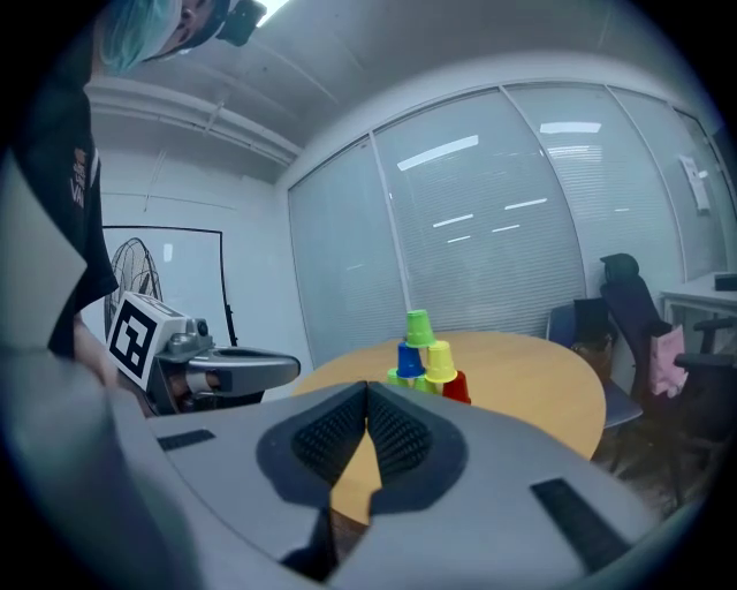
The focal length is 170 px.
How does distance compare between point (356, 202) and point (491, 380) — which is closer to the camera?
point (491, 380)

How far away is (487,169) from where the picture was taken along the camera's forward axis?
0.802 metres

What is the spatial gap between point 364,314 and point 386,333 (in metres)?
0.220

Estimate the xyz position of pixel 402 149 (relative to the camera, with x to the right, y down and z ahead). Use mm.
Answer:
(235, -1071, 1052)

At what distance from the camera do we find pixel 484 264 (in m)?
0.885

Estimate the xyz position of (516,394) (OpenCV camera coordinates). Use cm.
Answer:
(34.8, 23.9, 30.8)

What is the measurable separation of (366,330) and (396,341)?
346mm

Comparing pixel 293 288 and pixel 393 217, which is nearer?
pixel 393 217

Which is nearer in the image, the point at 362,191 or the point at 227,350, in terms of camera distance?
the point at 227,350

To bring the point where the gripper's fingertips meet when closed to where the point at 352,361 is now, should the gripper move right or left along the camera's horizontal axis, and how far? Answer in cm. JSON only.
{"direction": "left", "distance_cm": 7.7}

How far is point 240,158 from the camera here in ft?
4.666

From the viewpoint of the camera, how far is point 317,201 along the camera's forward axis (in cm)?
146.6

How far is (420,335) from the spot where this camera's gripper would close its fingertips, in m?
0.296

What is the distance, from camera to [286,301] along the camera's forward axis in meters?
1.593

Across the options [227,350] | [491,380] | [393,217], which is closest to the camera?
[227,350]

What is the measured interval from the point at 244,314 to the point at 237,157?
1.817m

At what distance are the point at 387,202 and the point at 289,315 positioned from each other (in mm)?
1322

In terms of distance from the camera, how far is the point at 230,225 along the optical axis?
1.331 meters

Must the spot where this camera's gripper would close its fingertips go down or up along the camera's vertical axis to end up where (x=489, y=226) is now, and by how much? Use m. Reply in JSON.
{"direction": "up", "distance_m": 0.444}

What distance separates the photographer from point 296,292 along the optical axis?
1.674 meters

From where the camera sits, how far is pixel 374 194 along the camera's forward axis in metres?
1.182

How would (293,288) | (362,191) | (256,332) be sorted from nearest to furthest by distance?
(362,191) < (256,332) < (293,288)

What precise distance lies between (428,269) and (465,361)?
63.7 cm

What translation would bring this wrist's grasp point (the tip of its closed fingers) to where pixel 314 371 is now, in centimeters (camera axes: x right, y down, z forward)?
(-24.0, 29.1, 61.2)

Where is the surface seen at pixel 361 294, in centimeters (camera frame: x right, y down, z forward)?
(-7.1, -0.1, 129.6)

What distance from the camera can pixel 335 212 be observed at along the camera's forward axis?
136.8 centimetres

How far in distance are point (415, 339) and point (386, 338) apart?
0.867 meters
